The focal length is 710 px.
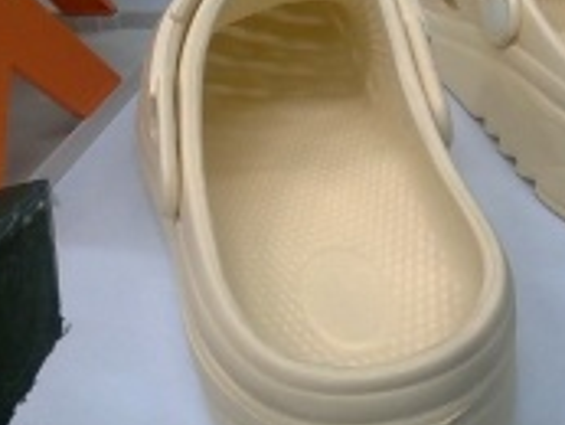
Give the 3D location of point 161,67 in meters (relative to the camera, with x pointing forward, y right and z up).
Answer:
(0.214, -0.037, 0.044)

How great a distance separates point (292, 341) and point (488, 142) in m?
0.155

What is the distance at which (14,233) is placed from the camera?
0.272ft

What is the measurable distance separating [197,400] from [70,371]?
0.046 meters

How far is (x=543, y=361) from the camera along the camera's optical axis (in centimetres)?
21.1

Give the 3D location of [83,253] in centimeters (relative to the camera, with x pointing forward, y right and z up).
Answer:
(27.7, -7.8, -1.6)

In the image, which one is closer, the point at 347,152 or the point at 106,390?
the point at 106,390

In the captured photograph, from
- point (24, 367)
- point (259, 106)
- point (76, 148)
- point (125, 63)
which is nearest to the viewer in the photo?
point (24, 367)

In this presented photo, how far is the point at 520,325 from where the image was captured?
222 millimetres

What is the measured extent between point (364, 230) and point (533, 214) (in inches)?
3.14

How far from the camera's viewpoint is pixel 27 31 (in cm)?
28.7

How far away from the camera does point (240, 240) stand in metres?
0.224

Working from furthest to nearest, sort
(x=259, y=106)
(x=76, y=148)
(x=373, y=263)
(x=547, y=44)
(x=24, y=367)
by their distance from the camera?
(x=76, y=148) → (x=259, y=106) → (x=547, y=44) → (x=373, y=263) → (x=24, y=367)

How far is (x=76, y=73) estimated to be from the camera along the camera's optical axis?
12.73 inches

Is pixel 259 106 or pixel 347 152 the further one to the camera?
pixel 259 106

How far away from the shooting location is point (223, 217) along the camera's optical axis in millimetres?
237

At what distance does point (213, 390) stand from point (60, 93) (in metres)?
0.183

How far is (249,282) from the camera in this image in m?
0.206

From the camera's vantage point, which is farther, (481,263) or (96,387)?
(96,387)

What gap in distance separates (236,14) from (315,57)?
0.076 m

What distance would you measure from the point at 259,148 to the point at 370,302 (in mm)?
97

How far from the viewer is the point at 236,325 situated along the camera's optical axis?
16.8cm

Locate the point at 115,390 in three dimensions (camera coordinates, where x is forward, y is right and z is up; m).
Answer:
(0.223, -0.052, -0.055)
